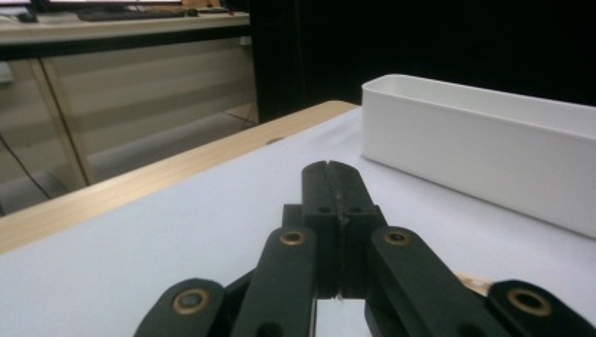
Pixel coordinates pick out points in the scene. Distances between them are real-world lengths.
Input: Straight-line distance, the point at (566, 113) to the point at (33, 136)? Roughly is fine. Don't use digits.
Output: One thousand four hundred sixty-nine millimetres.
Input: Is the point at (572, 249) or the point at (566, 113) the nearer one?
Output: The point at (572, 249).
Input: I'd like to know the distance between the point at (314, 100) and the point at (128, 185). Roughly is fine. Don't use digits.
Output: One thousand eighty-nine millimetres.
Input: i need the depth for the point at (392, 318)
Roughly is fine. Don't use digits.
Output: Seventy millimetres.
Input: Seen from the camera, which is farther off, the point at (33, 136) or the point at (107, 49)?
Output: The point at (33, 136).
Input: What distance is the point at (128, 185) from the camera at? Roughly is fine. Don't use digits.
Output: Three hundred eighty-three millimetres.
Input: How far are the point at (107, 49) and the point at (392, 318) from each other? Roughly is fine. Don't use digits.
Output: One thousand seventy-two millimetres.
Input: Please verify whether the lens is less than 600 millimetres from the point at (314, 100).
Output: No.
